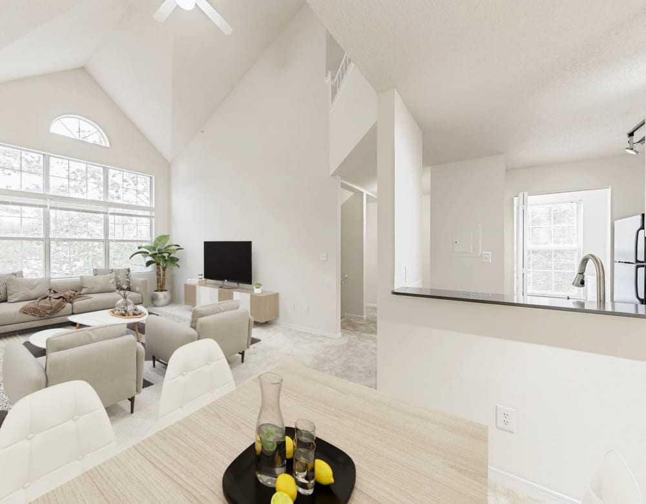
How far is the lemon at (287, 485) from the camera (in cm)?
68.4
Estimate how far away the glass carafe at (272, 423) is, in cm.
72.7
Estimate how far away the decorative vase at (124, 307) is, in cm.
375.4
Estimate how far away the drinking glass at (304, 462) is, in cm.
70.4
